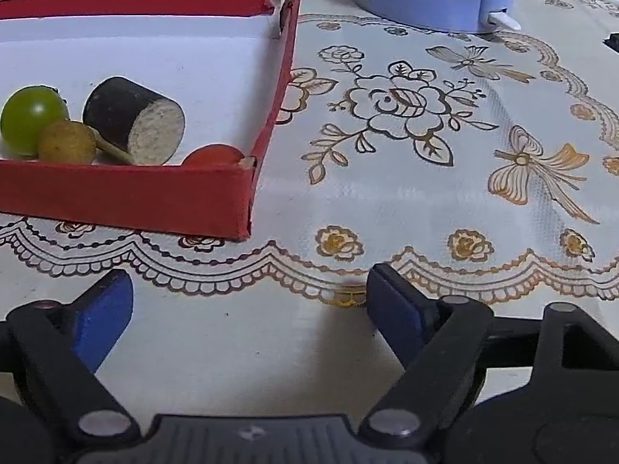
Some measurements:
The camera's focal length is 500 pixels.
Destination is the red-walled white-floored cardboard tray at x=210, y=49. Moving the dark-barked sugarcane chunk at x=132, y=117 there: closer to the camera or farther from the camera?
farther
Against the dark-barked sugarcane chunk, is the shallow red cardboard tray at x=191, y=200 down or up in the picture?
down
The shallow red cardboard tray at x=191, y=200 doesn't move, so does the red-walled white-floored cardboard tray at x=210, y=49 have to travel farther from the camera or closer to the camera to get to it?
closer
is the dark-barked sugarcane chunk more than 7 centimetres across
no
